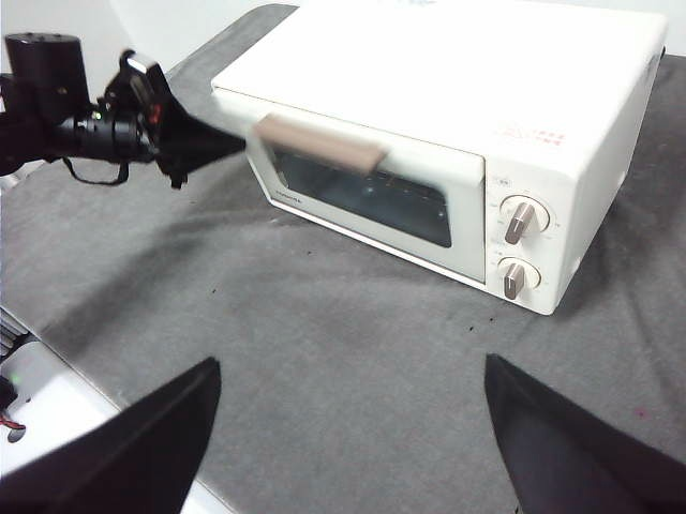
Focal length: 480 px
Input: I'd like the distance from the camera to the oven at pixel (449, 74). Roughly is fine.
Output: 41 centimeters
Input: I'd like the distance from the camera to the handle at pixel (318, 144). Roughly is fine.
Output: 42 centimeters
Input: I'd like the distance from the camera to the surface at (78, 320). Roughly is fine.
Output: 59 centimeters
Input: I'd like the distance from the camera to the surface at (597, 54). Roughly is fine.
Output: 38 centimeters
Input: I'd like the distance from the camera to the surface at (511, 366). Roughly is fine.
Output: 11 centimeters
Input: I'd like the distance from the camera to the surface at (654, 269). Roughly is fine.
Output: 48 centimeters
